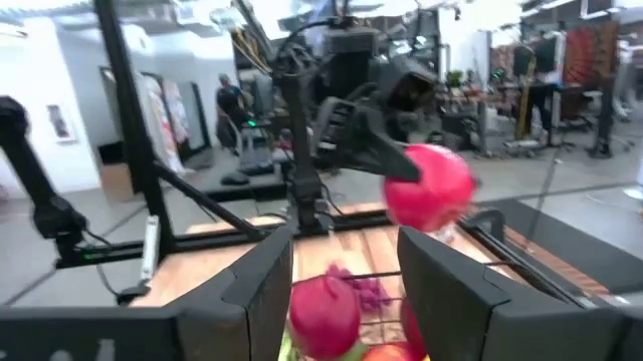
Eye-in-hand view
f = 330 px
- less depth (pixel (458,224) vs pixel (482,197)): Pixel (458,224)
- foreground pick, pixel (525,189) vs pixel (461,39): Pixel (525,189)
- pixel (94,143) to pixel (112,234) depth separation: 1.52 metres
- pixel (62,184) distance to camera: 4.77 metres
